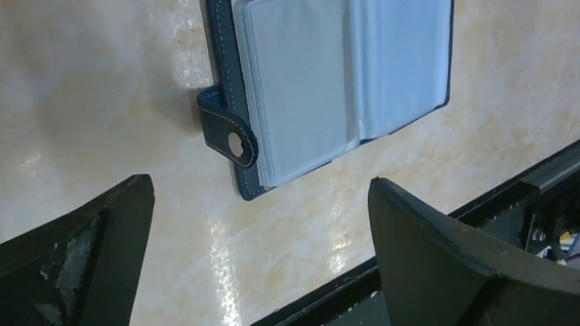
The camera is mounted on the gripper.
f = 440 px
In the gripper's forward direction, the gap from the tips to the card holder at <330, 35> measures 90 mm.
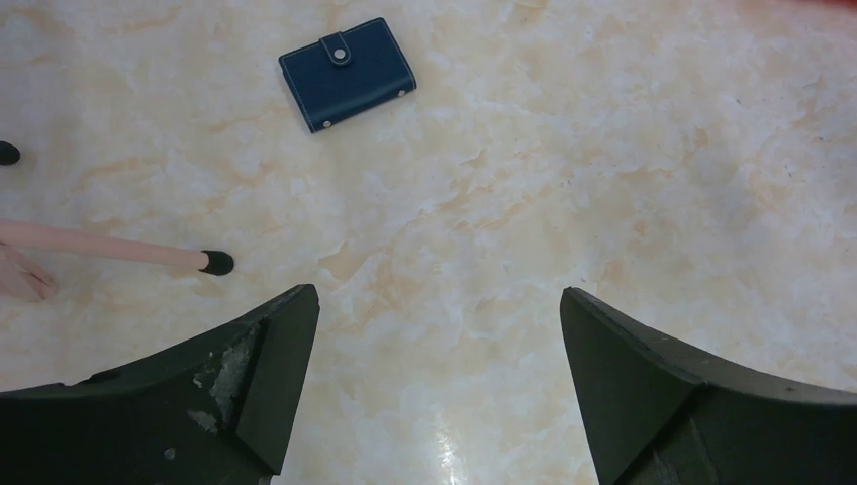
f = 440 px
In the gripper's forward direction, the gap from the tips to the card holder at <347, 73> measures 284 mm.
